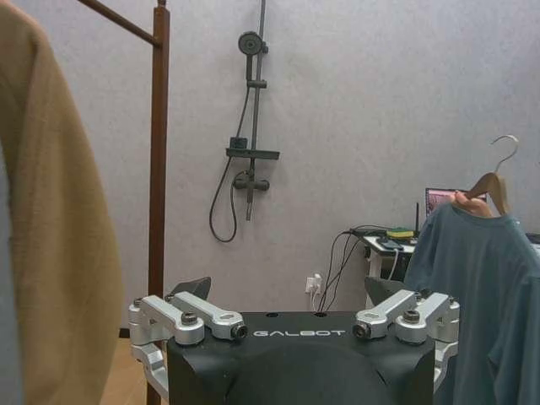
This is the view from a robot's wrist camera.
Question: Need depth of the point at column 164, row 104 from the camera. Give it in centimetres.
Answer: 104.3

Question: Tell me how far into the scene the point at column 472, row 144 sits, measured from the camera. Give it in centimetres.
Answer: 180.8

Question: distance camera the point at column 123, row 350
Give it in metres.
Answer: 1.760

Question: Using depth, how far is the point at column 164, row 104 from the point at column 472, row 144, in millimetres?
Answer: 1627

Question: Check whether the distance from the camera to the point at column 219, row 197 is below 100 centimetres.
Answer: no

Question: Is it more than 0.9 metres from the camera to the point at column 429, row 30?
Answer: yes

